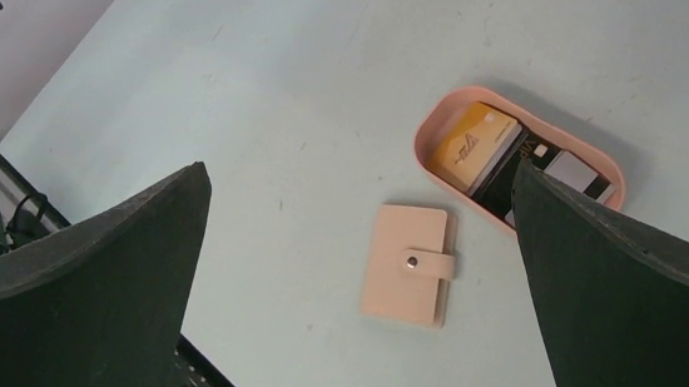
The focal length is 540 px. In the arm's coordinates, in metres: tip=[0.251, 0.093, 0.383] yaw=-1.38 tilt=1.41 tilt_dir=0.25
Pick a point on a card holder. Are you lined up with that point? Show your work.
Card holder: pixel (410, 273)
Where the gripper would land if lowered vertically: (511, 332)
Gap right in the image: about -0.081 m
Gap up in the image: about 0.053 m
Image right, in the arm's axes = (cos(yaw), sin(yaw)) = (cos(-1.38), sin(-1.38)) = (0.190, -0.982)
Image up, in the arm's axes = (-sin(yaw), cos(yaw)) = (0.982, 0.190)
Move = gap right * image right + gap up * image up = -0.081 * (0.190, -0.982) + 0.053 * (0.982, 0.190) = (0.037, 0.090) m
Target = tip + move = (0.251, 0.093) + (0.037, 0.090) = (0.288, 0.183) m
Distance to move = sqrt(0.037^2 + 0.090^2) = 0.097 m
Lined up (within 0.02 m)? 0.097 >= 0.02, so no
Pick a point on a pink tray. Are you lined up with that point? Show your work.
Pink tray: pixel (444, 117)
Where the gripper would land if lowered vertically: (511, 332)
Gap right in the image: about -0.037 m
Gap up in the image: about 0.201 m
Image right, in the arm's axes = (cos(yaw), sin(yaw)) = (cos(-1.38), sin(-1.38)) = (0.190, -0.982)
Image up, in the arm's axes = (-sin(yaw), cos(yaw)) = (0.982, 0.190)
Move = gap right * image right + gap up * image up = -0.037 * (0.190, -0.982) + 0.201 * (0.982, 0.190) = (0.190, 0.075) m
Target = tip + move = (0.251, 0.093) + (0.190, 0.075) = (0.441, 0.168) m
Distance to move = sqrt(0.190^2 + 0.075^2) = 0.204 m
Lined up (within 0.02 m)? 0.204 >= 0.02, so no
